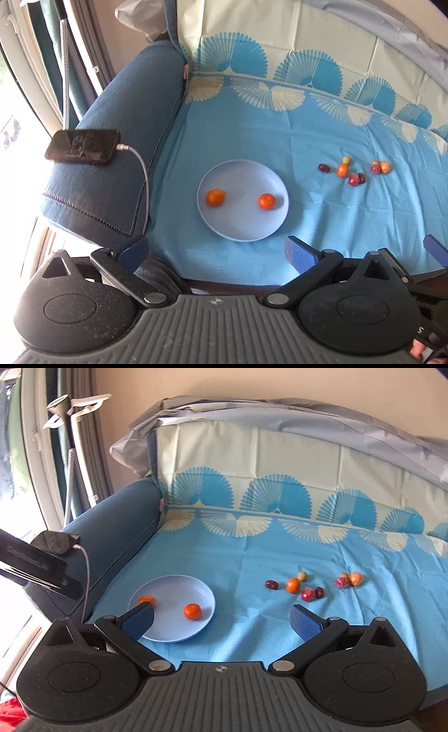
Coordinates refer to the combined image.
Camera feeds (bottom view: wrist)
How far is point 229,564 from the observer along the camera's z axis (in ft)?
1.87

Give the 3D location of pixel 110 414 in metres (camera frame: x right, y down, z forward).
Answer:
(-0.588, -0.743, 0.797)

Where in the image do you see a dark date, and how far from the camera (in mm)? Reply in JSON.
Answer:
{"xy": [271, 584], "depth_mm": 480}

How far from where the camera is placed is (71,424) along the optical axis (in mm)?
567

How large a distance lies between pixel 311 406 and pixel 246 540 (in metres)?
0.59

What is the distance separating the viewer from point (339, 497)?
2.161 ft

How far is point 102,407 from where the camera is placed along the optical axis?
2.533 feet

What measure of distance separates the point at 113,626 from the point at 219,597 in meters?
0.40

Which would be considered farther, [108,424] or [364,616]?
[108,424]

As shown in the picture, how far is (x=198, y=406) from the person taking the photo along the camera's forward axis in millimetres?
635

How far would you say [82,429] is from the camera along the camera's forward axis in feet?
2.28

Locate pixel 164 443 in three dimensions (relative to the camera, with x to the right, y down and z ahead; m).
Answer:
(-0.224, -0.436, 0.709)

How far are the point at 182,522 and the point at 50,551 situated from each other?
49.0 cm

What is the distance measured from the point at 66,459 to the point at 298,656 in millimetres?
1051

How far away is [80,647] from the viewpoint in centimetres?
5.7

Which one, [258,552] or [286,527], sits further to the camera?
[286,527]

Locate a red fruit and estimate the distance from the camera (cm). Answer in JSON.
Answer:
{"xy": [306, 594], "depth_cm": 44.0}

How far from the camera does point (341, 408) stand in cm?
56.8

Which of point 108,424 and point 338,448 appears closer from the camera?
point 338,448
